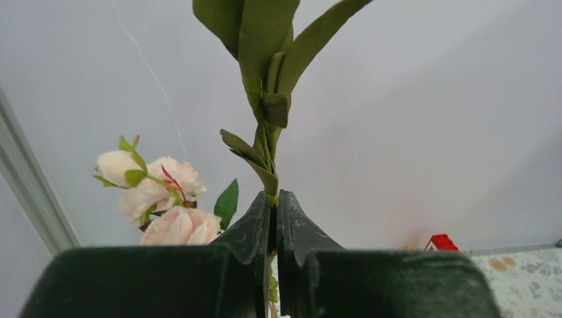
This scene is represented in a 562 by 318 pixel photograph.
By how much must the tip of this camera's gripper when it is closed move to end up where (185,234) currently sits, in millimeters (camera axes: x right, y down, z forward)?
(-68, 34, 57)

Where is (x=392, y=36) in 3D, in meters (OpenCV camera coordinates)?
(0.149, -0.171, 0.385)

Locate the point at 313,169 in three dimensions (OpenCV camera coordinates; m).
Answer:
(0.054, 0.013, 0.494)

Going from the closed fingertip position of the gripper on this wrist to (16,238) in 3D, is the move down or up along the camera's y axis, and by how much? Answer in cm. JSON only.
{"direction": "down", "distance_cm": 8.9}

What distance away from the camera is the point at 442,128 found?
1.600 feet

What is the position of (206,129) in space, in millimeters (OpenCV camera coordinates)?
(-112, -48, 419)

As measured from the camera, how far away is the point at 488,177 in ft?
1.900

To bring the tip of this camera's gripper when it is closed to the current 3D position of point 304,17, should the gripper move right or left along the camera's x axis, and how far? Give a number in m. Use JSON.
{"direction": "right", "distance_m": 0.030}

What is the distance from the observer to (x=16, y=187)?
397 mm

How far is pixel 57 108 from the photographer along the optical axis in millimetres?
372

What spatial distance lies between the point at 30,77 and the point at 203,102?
0.678ft

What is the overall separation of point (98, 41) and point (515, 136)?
2.259 ft

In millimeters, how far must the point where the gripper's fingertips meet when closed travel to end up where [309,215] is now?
421

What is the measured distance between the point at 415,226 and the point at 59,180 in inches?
26.82

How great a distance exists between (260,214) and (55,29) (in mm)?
374

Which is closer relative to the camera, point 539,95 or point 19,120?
point 19,120

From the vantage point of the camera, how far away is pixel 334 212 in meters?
0.564

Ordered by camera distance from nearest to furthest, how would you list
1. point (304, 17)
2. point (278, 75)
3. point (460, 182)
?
point (278, 75), point (304, 17), point (460, 182)

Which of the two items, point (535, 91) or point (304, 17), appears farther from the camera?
point (535, 91)

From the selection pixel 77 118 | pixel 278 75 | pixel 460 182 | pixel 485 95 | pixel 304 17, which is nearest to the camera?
pixel 278 75

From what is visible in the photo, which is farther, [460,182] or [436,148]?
[460,182]

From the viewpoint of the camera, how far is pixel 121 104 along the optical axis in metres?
0.380

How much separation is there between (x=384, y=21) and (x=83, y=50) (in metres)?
0.377

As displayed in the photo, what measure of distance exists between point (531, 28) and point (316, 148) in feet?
1.166

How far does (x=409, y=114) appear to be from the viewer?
461mm

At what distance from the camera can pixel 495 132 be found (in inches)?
20.17

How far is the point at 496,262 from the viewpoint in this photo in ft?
2.291
